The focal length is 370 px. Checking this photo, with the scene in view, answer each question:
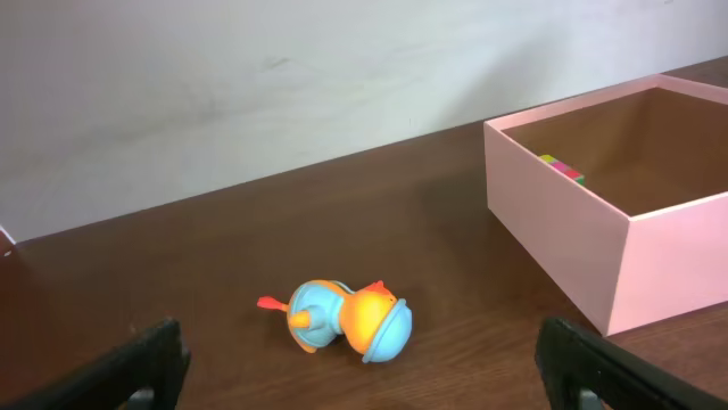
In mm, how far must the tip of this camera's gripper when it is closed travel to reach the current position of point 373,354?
177

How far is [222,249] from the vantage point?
46.6 cm

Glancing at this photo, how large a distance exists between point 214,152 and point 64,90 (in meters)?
0.22

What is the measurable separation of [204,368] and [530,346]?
0.26m

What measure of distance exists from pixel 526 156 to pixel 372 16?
356 mm

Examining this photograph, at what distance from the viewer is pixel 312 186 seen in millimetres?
557

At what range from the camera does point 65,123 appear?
0.55m

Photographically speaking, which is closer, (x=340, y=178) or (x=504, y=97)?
(x=340, y=178)

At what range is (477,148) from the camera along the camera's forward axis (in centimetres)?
53.9

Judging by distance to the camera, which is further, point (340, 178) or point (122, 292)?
point (340, 178)

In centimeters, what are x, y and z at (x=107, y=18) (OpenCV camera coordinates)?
(-35.0, -25.3, 49.4)

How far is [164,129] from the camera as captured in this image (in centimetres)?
57.3

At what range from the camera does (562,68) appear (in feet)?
2.00

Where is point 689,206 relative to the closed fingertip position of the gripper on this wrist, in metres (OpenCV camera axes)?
(0.181, -0.033, 0.107)

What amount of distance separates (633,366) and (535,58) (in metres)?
0.64

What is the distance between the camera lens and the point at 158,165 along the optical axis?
23.61 inches

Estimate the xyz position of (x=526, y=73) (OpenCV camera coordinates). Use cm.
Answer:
(26.4, -21.8, 60.6)

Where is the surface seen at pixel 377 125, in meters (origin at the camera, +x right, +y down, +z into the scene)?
(0.018, -0.133, 0.616)

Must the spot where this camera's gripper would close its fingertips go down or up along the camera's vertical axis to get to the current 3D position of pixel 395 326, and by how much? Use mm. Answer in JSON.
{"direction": "down", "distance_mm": 52}

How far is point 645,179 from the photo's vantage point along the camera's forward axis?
388 mm

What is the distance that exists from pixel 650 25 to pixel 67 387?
31.75 inches

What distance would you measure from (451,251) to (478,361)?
124mm

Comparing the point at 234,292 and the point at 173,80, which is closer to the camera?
the point at 234,292

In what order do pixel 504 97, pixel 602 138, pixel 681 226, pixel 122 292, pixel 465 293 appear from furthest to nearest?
pixel 504 97 → pixel 122 292 → pixel 602 138 → pixel 465 293 → pixel 681 226

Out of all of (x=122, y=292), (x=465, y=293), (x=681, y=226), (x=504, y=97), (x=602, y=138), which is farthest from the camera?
(x=504, y=97)

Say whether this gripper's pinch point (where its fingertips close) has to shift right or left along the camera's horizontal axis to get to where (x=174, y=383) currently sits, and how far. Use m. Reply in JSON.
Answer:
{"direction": "left", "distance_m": 0.046}

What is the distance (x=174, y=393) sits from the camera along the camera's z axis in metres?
0.09
